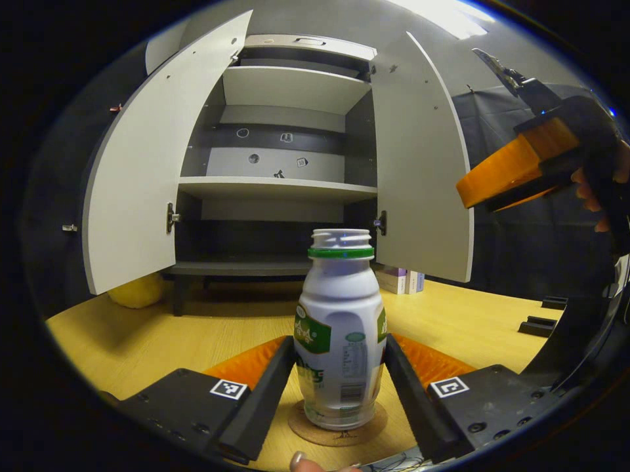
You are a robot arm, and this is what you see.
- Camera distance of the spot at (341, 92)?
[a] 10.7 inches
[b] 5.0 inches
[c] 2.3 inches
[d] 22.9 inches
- [d]
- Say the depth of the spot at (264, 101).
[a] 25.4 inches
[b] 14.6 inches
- [a]
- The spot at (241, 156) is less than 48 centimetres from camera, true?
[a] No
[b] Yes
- [a]
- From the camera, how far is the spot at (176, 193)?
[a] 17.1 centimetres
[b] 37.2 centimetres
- [b]
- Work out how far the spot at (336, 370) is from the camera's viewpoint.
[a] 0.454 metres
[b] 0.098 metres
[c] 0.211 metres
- [b]
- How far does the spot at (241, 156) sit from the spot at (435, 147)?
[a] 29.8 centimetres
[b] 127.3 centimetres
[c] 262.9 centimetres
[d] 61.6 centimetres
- [d]
